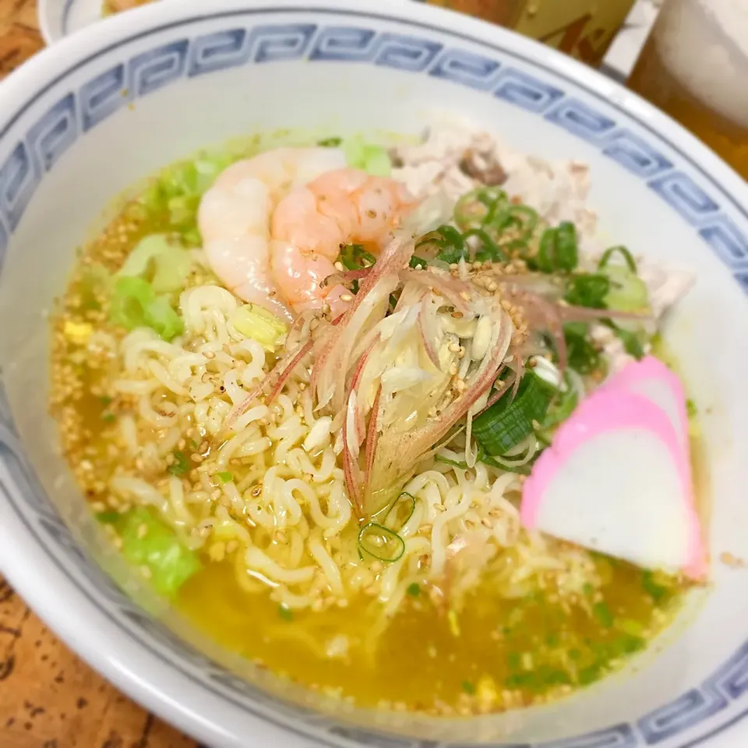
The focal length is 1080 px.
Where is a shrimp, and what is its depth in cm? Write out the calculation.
Pixel: (252, 217)
Edge pixels: (227, 287), (285, 147)
Apparent size = sqrt((285 - 227)^2 + (287 - 147)^2) = 152 px
Physical size ≈ 4.1 cm
Depth = focal length * physical size / apparent size = 1080 * 4.1 / 152 = 29.1 cm
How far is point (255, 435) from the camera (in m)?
0.28
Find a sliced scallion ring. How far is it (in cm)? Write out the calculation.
Pixel: (381, 542)
Edge pixels: (359, 532), (402, 554)
Apparent size = sqrt((402 - 359)^2 + (554 - 532)^2) = 48 px
Physical size ≈ 1.2 cm
Depth = focal length * physical size / apparent size = 1080 * 1.2 / 48 = 27.0 cm
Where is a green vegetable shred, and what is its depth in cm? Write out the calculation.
Pixel: (513, 416)
Edge pixels: (481, 446), (547, 383)
Apparent size = sqrt((547 - 481)^2 + (446 - 383)^2) = 91 px
Physical size ≈ 2.3 cm
Depth = focal length * physical size / apparent size = 1080 * 2.3 / 91 = 27.3 cm
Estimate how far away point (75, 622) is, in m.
0.21
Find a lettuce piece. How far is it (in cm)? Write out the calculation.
Pixel: (157, 551)
Edge pixels: (122, 514), (185, 581)
Apparent size = sqrt((185 - 122)^2 + (581 - 514)^2) = 92 px
Physical size ≈ 2.2 cm
Depth = focal length * physical size / apparent size = 1080 * 2.2 / 92 = 25.8 cm
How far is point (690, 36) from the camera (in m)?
0.32
